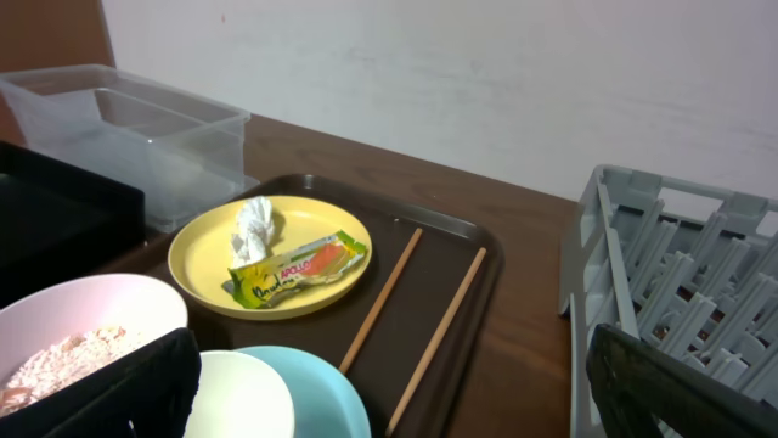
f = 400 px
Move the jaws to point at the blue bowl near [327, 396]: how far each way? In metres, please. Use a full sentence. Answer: To line the gripper up with the blue bowl near [327, 396], it should move 0.032 meters left and 0.106 meters down.
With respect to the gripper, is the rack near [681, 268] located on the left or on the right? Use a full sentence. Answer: The lateral correction needed for the rack near [681, 268] is to the right.
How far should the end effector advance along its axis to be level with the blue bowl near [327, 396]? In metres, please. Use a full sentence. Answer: To be level with the blue bowl near [327, 396], the gripper must still advance 0.082 meters.
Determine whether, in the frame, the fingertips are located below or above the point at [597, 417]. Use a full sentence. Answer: The fingertips appear above the point at [597, 417] in the frame.
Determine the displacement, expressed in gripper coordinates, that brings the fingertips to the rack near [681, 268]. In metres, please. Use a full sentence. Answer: The hand-frame displacement from the fingertips to the rack near [681, 268] is 0.230 meters right, 0.092 meters down and 0.191 meters forward.
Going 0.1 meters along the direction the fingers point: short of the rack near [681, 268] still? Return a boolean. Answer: true
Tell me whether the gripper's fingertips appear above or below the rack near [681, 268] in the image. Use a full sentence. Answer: The gripper's fingertips appear below the rack near [681, 268] in the image.
